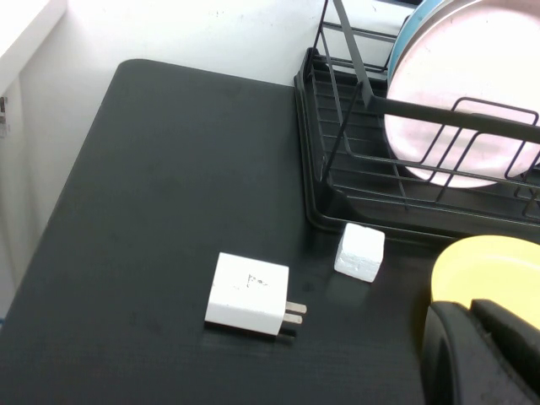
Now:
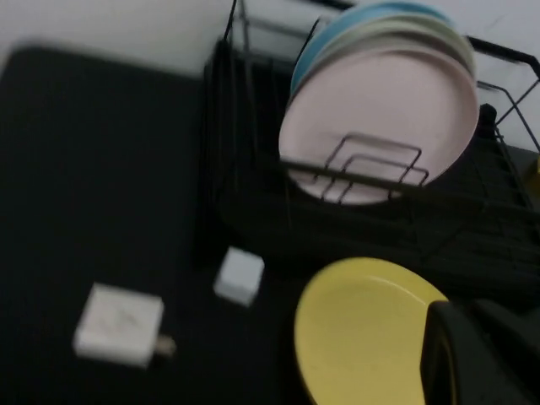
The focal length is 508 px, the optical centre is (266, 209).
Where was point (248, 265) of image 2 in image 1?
[370, 236]
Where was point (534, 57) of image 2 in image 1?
out of view
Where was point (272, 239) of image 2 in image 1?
[388, 213]
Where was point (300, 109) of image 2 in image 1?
[406, 79]
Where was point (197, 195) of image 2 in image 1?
[302, 181]
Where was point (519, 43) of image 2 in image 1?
out of view
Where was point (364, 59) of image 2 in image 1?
[471, 18]
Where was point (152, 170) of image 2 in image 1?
[255, 161]
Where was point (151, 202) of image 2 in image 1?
[258, 186]
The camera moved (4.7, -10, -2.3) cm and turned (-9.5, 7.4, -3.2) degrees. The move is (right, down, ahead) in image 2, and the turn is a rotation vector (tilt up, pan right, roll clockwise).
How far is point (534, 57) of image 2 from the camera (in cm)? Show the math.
Match in image 1: out of view, so can't triangulate
Depth ≈ 71.8 cm
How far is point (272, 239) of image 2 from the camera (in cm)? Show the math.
Match in image 1: (388, 213)
Lens distortion: small
With the camera's turn undone = (388, 213) rotated by (9.5, -7.4, 3.2) degrees = (323, 134)
Shift in y = 134 − 239 = -105 px
Pixels from centre = 134 − 209 = -75 px
Depth = (focal length × move down − pixels from centre × move ahead) ÷ shift = (508 × (-10) − (-75) × (-2.3)) ÷ (-105) = (-5080 − 172.5) ÷ (-105) = -5252.5 ÷ (-105) = 50.0 cm
